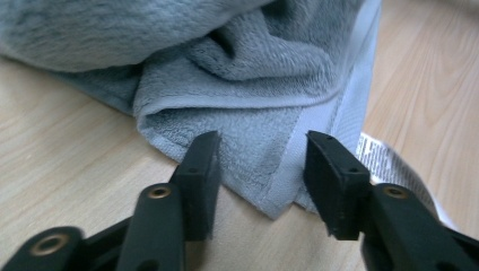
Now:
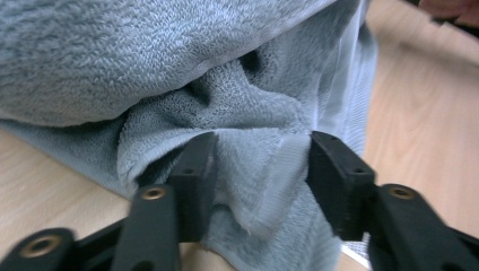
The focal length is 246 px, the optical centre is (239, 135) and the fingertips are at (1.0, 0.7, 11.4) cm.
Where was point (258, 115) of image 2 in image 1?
[277, 69]
